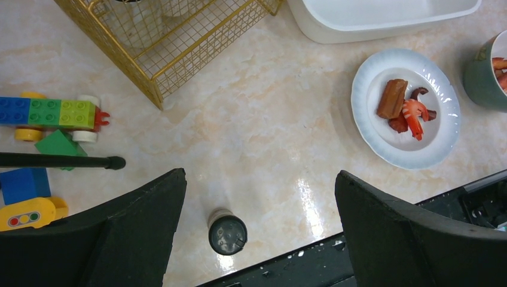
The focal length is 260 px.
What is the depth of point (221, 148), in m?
0.390
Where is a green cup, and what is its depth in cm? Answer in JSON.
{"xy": [486, 94], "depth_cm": 46.2}
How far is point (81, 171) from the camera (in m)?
0.344
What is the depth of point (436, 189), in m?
0.458
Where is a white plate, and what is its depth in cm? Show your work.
Position in the image: (409, 153)
Edges: (378, 53), (433, 164)
Size in the image = √((433 - 378)² + (164 - 53)²) = 124 px
True size ≈ 20.5 cm
Depth = focal length · true size / size in the image = 260 · 20.5 / 124 = 43.0 cm
